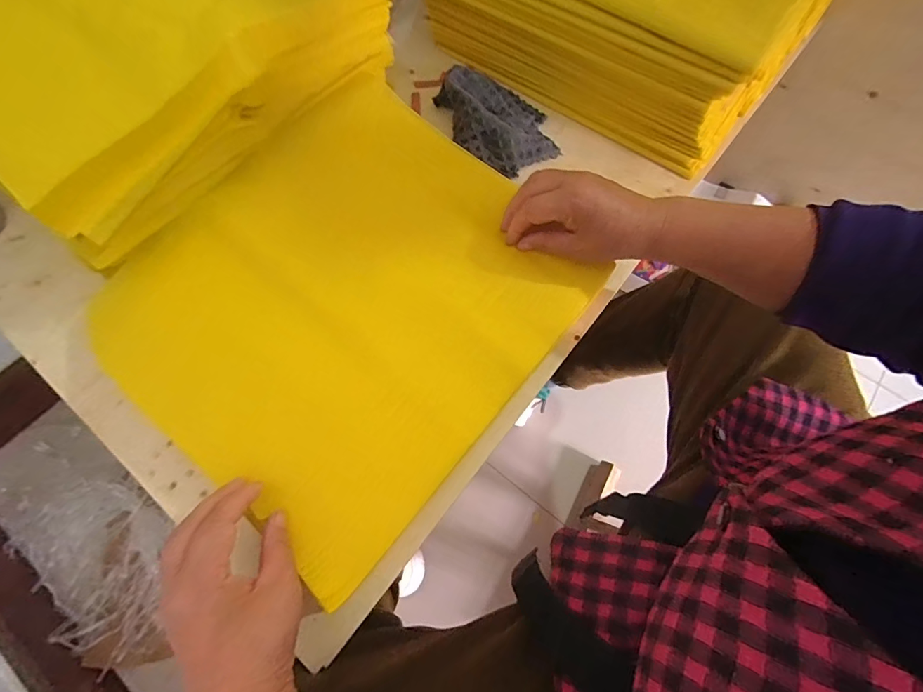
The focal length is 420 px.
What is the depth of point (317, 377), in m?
0.354
